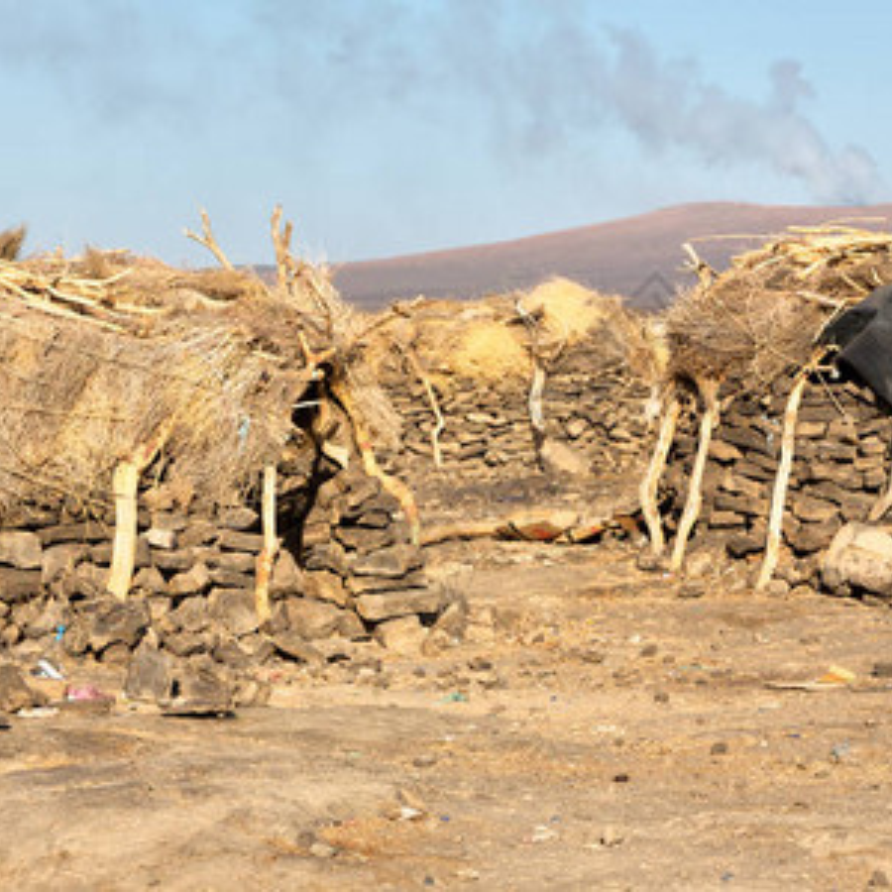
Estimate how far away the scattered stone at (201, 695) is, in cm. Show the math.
Opposite edges: (159, 705), (235, 705)
True size: about 41.8 cm
Size in pixels = 235 - 159 = 76 px
Focal length: about 1630 px
Distance = focal length * true size / size in pixels = 1630 * 41.8 / 76 = 896.5 cm
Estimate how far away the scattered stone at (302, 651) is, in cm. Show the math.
Opposite edges: (268, 637), (327, 662)
True size: about 42.2 cm
Size in pixels = sqrt((327 - 268)^2 + (662 - 637)^2) = 64 px
Distance = focal length * true size / size in pixels = 1630 * 42.2 / 64 = 1074.8 cm
